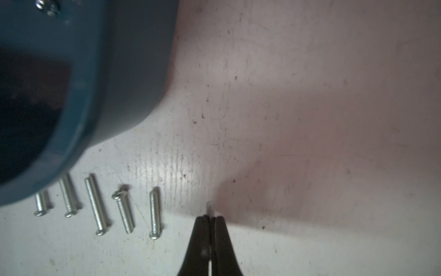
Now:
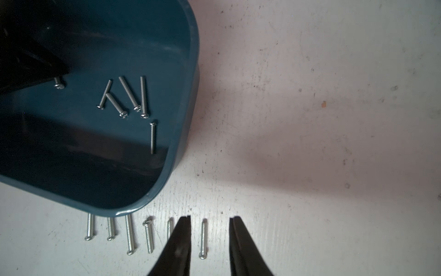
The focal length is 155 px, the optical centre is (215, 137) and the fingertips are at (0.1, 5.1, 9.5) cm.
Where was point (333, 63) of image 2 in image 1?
out of view
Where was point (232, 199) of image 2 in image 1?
[252, 161]
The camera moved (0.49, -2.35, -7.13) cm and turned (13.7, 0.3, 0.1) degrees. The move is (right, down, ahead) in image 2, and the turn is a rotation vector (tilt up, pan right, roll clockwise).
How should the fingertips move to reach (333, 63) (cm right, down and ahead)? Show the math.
Match in image 1: out of view, so can't triangulate
Depth: about 15.7 cm
Right of the camera: about 12.0 cm
Down from the camera: about -7.0 cm
From the fingertips = (right, down, depth) - fingertips = (12.0, -7.0, 15.7) - (0.1, 5.1, 9.5) = (11.9, -12.1, 6.2) cm
Would closing now pinch that exact spot? no
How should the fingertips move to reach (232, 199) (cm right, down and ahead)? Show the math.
Match in image 1: (252, 161)
Lens distortion: small
Without the rotation = (252, 161) rotated by (-13.7, -0.3, -0.1) degrees = (254, 201)
Parallax in x = 254 - 232 = 22 px
Pixels from centre = 254 - 215 = 39 px
Depth = (focal length * move right - pixels from centre * move ahead) / parallax = (155 * 0.49 - 39 * (-7.13)) / 22 = (75.95 - (-278.07)) / 22 = 354.02 / 22 = 16.1 cm
Right of the camera: about 1.8 cm
Down from the camera: about 6.0 cm
From the fingertips = (right, down, depth) - fingertips = (1.8, 6.0, 16.1) - (0.1, 5.1, 9.5) = (1.7, 0.9, 6.6) cm
Would closing now pinch that exact spot? no
